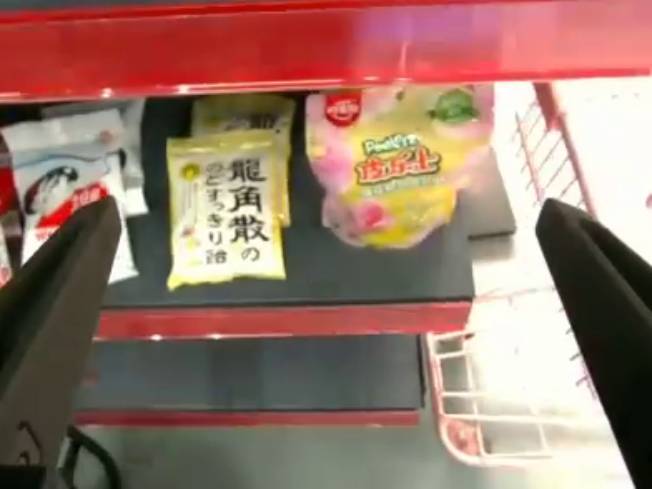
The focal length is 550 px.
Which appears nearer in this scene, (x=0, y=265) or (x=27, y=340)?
(x=27, y=340)

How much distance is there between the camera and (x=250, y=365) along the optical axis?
0.96m

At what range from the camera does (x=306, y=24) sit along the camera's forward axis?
0.757ft

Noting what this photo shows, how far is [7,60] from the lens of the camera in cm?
23.5

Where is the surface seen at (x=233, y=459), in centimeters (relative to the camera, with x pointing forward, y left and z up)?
(107.7, 18.5, -42.9)

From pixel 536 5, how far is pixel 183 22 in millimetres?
148

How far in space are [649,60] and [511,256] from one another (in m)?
0.94

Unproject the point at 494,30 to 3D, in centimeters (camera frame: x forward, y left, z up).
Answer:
(23.5, -7.1, 9.1)

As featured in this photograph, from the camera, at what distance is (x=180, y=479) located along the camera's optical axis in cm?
106.3

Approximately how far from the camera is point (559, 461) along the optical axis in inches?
42.04

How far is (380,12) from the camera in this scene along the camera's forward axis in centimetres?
22.9

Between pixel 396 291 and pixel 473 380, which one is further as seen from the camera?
pixel 473 380

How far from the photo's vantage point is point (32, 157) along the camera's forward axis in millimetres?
630

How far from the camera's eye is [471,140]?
1.675 feet

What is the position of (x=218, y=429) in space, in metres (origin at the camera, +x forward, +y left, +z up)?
(1.088, 0.217, -0.374)

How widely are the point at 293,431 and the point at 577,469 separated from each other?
1.771ft

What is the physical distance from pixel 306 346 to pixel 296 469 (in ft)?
0.91

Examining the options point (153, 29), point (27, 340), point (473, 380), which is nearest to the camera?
point (27, 340)

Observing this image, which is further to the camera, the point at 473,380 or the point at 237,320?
the point at 473,380

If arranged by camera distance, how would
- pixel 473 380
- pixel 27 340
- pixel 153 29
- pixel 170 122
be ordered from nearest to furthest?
pixel 27 340 < pixel 153 29 < pixel 170 122 < pixel 473 380

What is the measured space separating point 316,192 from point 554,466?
0.77 m

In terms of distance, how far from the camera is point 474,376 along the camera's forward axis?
1.03 metres

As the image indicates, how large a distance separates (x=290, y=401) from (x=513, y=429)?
0.42 metres
